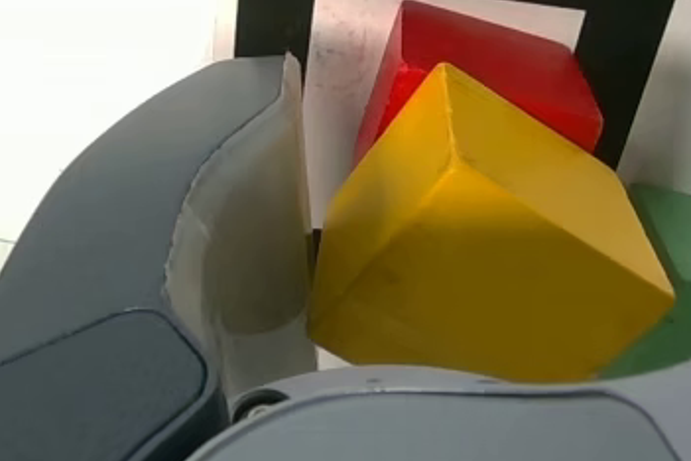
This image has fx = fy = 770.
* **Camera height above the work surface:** 174 millimetres
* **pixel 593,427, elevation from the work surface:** 131 millimetres
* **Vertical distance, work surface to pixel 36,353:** 123 millimetres
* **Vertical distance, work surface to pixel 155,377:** 125 millimetres
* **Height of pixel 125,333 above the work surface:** 120 millimetres
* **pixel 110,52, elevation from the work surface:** 0 millimetres
